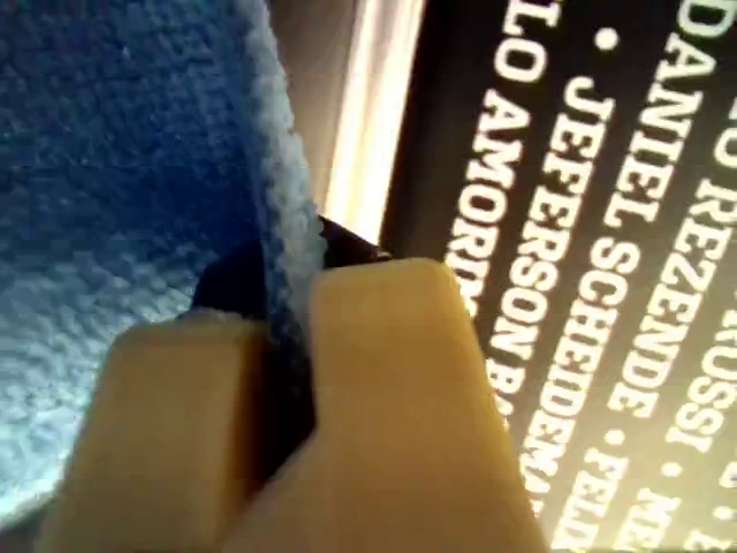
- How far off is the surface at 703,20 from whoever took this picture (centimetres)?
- 30.7 centimetres
